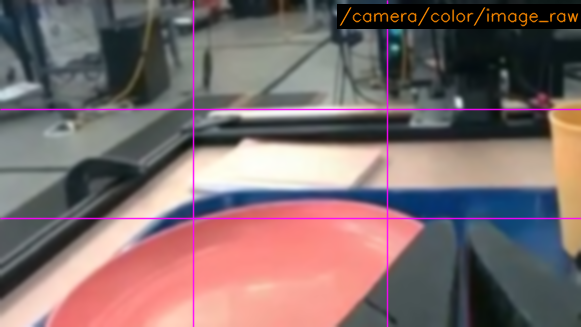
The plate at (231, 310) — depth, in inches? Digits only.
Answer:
17.2
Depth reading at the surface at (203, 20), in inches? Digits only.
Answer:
209.0
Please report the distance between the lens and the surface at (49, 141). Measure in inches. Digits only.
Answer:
149.0
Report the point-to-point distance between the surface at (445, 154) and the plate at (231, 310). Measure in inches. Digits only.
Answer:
13.6
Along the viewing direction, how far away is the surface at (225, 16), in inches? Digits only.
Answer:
214.2
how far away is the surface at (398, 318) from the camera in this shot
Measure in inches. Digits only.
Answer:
2.7
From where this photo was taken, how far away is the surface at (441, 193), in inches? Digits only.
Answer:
21.1
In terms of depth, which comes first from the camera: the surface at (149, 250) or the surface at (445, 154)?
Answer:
surface at (149, 250)
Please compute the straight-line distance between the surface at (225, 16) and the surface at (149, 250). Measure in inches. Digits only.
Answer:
202.0
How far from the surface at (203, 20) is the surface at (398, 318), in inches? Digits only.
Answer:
213.3
